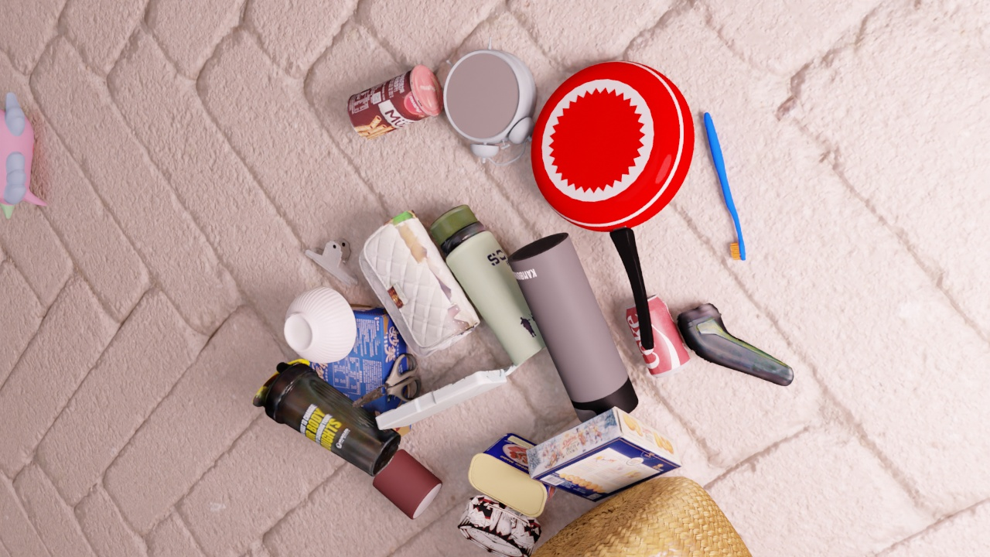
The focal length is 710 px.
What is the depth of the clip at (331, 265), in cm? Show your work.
Endpoints: (335, 240), (348, 286)
Physical span ~ 7.6 cm
Span in the image = sqrt((348 - 335)**2 + (286 - 240)**2) = 48 px
Distance = focal length * physical span / span in the image = 710 * 7.6 / 48 = 112.4 cm
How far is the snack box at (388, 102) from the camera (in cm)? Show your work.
Endpoints: (349, 118), (440, 86)
Physical span ~ 13.6 cm
Span in the image = sqrt((440 - 349)**2 + (118 - 86)**2) = 96 px
Distance = focal length * physical span / span in the image = 710 * 13.6 / 96 = 100.6 cm
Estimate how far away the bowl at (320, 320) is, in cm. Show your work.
Endpoints: (320, 287), (320, 363)
Physical span ~ 11.4 cm
Span in the image = 363 - 287 = 76 px
Distance = focal length * physical span / span in the image = 710 * 11.4 / 76 = 106.5 cm
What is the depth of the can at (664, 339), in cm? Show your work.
Endpoints: (648, 297), (680, 368)
Physical span ~ 9.8 cm
Span in the image = sqrt((680 - 648)**2 + (368 - 297)**2) = 78 px
Distance = focal length * physical span / span in the image = 710 * 9.8 / 78 = 89.2 cm
